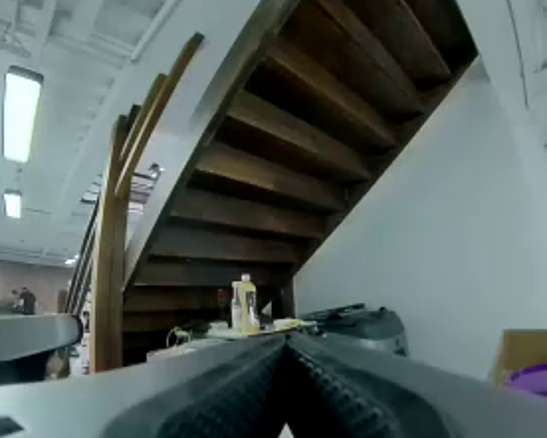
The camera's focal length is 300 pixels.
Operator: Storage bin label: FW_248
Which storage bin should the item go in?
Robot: FW_248
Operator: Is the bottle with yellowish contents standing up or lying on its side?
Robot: Standing upright
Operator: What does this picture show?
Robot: It shows the underside of a wooden staircase in an indoor space, with bottles and other clutter below it and dark gripper fingers in the foreground.
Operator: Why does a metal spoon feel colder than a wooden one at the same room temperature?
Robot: Metal conducts heat away from your hand faster than wood does.
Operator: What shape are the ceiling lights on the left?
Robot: They are long, narrow rectangles.
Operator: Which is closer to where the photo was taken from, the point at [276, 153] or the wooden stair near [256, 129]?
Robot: The wooden stair near [256, 129]
